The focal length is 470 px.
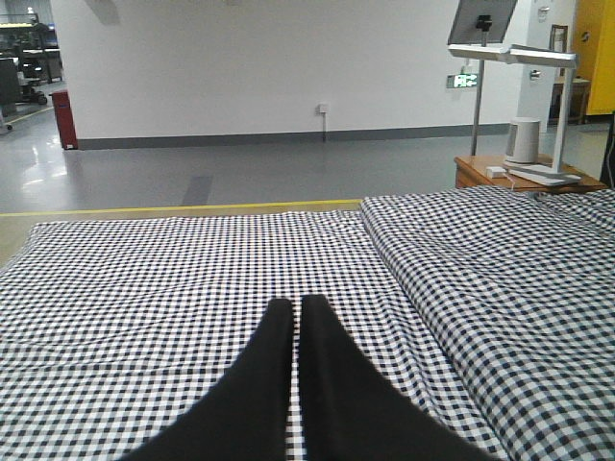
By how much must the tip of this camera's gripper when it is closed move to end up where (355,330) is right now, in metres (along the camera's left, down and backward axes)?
(-0.110, 0.202, -0.795)

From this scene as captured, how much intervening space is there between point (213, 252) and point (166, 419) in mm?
590

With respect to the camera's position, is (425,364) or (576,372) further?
(425,364)

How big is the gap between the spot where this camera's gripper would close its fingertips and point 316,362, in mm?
29

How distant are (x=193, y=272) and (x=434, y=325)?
1.915 ft

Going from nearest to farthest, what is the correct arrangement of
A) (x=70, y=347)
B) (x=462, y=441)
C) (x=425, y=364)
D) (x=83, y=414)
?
(x=462, y=441), (x=83, y=414), (x=425, y=364), (x=70, y=347)

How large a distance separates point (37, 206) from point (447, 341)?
3.176 meters

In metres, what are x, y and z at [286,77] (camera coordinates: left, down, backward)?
(0.103, -1.293, -4.618)

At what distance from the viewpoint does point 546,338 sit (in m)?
0.760

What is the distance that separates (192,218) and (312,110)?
3.427m

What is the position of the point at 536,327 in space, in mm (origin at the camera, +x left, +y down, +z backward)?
(-391, 193, -787)

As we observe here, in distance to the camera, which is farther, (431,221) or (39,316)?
(431,221)

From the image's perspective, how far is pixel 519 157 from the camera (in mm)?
1930

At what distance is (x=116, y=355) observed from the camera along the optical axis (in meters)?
0.863

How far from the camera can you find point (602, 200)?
1.447 metres

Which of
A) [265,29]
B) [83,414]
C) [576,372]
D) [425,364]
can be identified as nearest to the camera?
[576,372]

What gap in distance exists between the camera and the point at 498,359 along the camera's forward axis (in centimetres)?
71.7

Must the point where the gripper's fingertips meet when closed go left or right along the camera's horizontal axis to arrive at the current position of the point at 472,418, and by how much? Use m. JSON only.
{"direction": "right", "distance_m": 0.253}

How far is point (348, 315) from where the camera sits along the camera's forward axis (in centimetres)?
96.8

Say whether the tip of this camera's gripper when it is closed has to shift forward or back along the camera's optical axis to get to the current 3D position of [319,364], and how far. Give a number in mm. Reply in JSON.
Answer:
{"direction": "back", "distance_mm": 33}

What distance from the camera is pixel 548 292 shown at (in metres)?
0.880

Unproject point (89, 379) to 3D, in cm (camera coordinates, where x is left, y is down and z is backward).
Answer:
(34.8, 28.4, -80.3)

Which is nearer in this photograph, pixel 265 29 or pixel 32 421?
pixel 32 421

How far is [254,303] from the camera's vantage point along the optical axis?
101.9 centimetres

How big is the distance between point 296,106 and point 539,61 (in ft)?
11.079

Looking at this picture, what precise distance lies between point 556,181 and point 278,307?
1.851 m

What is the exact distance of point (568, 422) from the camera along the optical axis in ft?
1.935
